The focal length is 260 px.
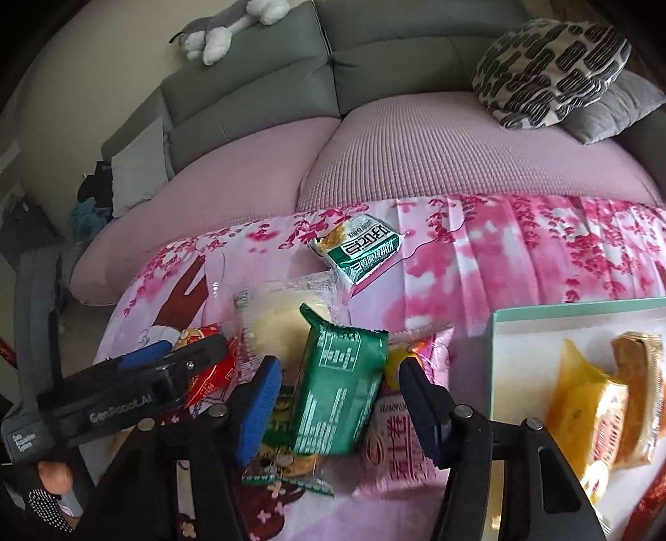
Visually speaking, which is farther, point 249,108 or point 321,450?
point 249,108

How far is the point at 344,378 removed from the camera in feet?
0.400

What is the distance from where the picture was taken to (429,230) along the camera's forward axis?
0.748 ft

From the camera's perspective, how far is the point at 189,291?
0.895ft

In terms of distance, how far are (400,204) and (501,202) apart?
115 millimetres

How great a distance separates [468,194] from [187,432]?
320 mm

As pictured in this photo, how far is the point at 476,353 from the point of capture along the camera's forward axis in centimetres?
15.1

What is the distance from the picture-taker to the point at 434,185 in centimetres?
27.6

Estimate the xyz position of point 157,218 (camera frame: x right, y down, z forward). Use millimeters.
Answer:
(-497, -208, 555)

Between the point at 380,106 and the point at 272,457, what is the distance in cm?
73.9

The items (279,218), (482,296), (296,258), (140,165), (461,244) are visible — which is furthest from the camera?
(140,165)

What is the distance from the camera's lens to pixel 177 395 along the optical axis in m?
0.101

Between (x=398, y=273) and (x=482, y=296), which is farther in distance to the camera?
(x=398, y=273)

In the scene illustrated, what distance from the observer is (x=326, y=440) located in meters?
0.119

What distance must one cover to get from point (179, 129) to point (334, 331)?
4.008ft

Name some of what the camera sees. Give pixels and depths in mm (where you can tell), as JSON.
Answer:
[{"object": "green foil snack packet", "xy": [339, 387], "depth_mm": 121}, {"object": "white cardboard box", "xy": [495, 375]}]

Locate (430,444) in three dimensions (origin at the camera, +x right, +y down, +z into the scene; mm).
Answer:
(31, 50, 70)

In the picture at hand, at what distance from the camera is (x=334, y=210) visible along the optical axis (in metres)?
0.293
